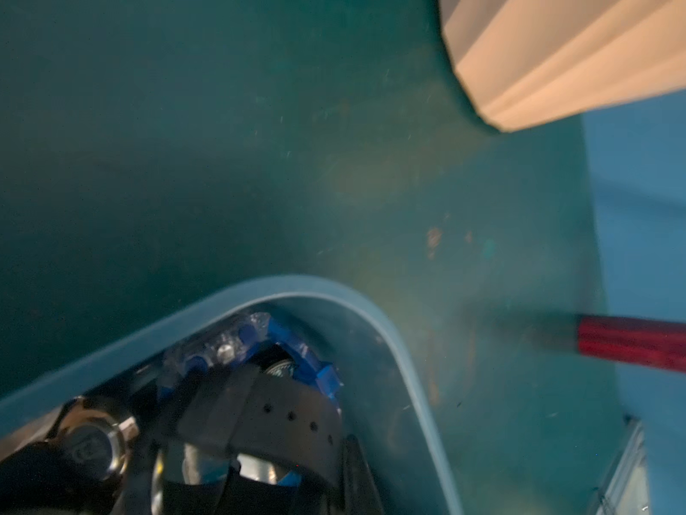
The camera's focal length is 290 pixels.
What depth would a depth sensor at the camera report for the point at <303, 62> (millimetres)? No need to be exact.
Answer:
151 mm
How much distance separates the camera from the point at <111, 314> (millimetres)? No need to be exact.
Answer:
105 mm
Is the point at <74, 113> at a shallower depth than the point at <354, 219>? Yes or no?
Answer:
Yes
